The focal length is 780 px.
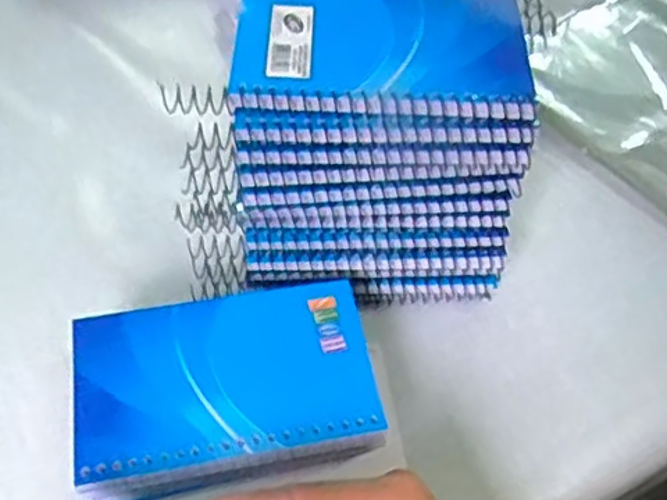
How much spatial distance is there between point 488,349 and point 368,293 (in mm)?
70

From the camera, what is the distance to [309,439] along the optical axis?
33.0cm

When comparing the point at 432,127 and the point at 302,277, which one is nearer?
the point at 432,127

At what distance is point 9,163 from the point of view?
1.593 ft

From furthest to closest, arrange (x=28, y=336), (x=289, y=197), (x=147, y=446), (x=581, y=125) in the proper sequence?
(x=581, y=125) > (x=28, y=336) > (x=289, y=197) > (x=147, y=446)

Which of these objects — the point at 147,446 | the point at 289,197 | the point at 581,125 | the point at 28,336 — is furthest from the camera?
the point at 581,125

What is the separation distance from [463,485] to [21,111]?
365 mm

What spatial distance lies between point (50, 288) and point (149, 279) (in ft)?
0.175

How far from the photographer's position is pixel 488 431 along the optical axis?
380mm

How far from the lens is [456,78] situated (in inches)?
13.17

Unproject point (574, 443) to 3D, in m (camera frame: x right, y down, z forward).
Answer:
(0.118, 0.094, 0.378)

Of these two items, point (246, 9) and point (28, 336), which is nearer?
point (246, 9)

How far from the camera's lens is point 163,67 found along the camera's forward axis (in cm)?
53.1

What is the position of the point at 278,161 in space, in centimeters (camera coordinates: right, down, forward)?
(-2.4, -3.8, 34.0)

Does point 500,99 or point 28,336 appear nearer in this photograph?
point 500,99

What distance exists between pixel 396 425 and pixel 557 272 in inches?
5.29

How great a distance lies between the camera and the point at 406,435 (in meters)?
0.379

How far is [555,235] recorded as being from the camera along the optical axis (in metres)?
0.455

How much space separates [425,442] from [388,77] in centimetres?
17.4

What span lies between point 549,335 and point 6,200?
0.324 meters

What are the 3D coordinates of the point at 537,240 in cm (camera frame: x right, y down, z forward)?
(11.8, -0.5, 45.2)

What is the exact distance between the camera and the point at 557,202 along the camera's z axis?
470 mm

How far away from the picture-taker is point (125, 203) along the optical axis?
463 millimetres
